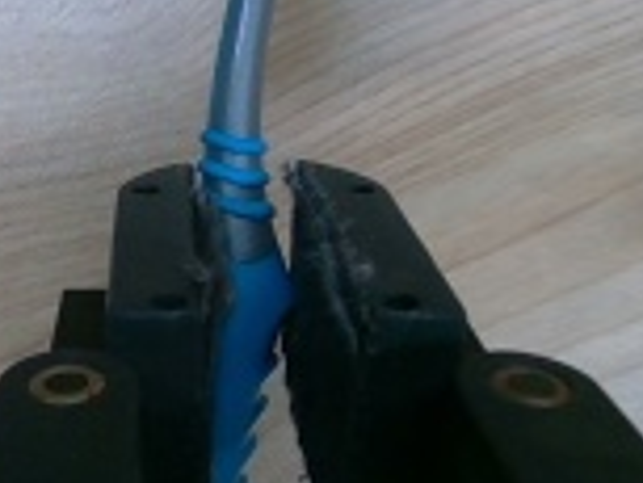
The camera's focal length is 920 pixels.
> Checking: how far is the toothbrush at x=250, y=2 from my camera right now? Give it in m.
Looking through the camera, the toothbrush at x=250, y=2 is about 0.092m away.
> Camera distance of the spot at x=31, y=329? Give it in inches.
The spot at x=31, y=329 has a depth from the camera of 5.0in.
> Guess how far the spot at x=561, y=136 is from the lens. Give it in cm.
The range from the camera to the spot at x=561, y=136 is 14.2cm.
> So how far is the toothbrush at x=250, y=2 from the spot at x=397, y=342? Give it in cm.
Taking depth into account, the toothbrush at x=250, y=2 and the spot at x=397, y=342 are 3.8cm apart.
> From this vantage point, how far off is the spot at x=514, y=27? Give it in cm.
The estimated depth of the spot at x=514, y=27 from the camera is 14.1cm.
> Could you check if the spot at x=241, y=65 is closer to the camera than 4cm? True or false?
false
